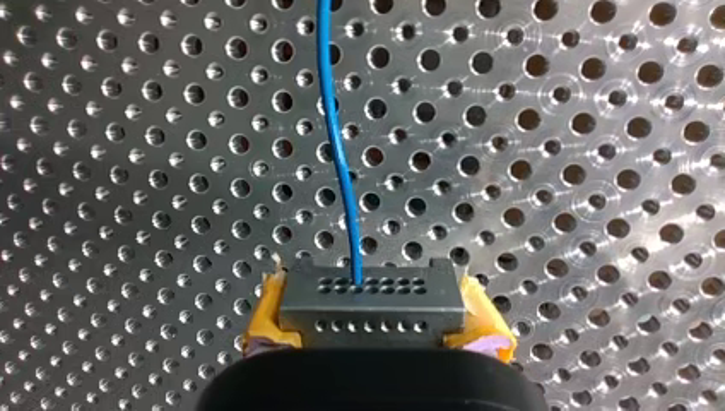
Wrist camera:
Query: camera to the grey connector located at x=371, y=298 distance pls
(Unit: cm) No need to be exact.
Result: about 12 centimeters
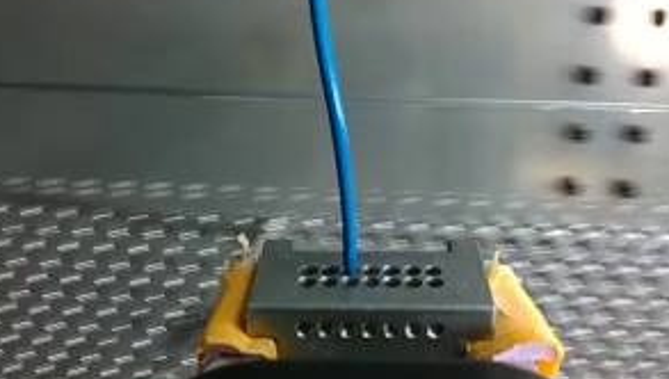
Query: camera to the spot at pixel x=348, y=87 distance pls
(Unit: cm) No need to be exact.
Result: about 36 centimeters
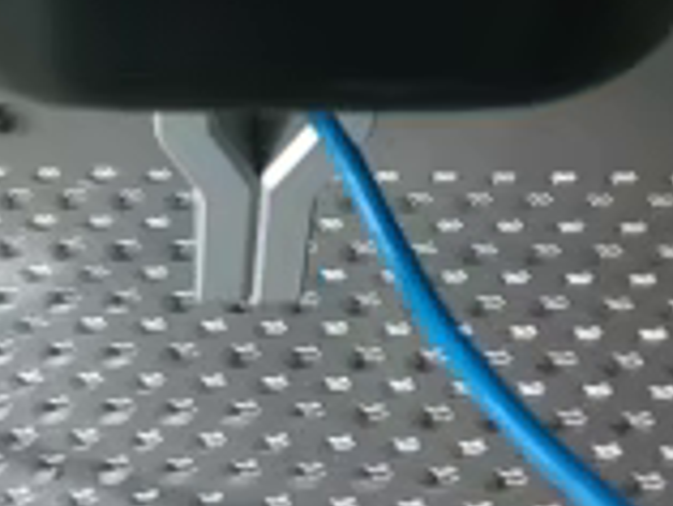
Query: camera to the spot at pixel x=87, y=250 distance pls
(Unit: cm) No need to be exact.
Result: about 44 centimeters
